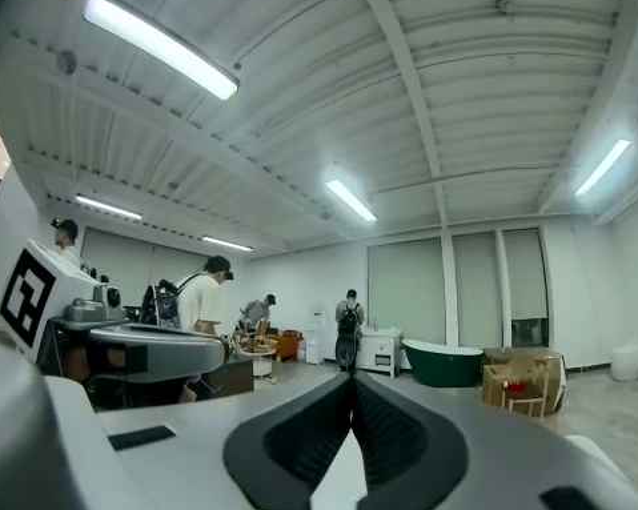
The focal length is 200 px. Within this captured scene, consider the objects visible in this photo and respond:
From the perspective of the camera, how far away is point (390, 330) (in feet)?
10.812

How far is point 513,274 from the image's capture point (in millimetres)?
2435

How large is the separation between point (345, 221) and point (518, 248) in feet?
10.754

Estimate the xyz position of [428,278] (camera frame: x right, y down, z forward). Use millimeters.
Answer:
(2006, 422, 3331)

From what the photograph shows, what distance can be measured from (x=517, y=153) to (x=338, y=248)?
3.717 meters

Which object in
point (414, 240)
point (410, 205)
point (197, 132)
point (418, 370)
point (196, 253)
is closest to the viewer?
point (197, 132)

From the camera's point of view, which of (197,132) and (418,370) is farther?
(418,370)

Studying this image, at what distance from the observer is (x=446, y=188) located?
2430 mm

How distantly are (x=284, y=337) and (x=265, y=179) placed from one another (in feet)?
11.142

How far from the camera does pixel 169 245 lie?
16.460 ft

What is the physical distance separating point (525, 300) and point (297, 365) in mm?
4520

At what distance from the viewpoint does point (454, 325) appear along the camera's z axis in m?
2.774

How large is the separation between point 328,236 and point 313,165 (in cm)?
237.5

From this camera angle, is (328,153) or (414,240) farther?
(414,240)

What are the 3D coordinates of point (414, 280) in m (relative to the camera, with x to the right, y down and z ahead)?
(1.801, 0.463, 3.479)

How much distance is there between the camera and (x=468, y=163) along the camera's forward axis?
189.3cm

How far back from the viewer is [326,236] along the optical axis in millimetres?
4678

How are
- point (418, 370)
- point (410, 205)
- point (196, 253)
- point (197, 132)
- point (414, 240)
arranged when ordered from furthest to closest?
point (196, 253) > point (414, 240) > point (410, 205) > point (418, 370) > point (197, 132)

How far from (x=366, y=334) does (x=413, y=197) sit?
2.421m

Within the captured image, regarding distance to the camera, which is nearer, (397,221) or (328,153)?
(328,153)

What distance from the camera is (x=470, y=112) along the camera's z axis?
1292 mm

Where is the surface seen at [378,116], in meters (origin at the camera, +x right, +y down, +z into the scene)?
(0.494, -1.273, 1.601)

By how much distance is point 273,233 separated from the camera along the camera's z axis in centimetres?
480.2
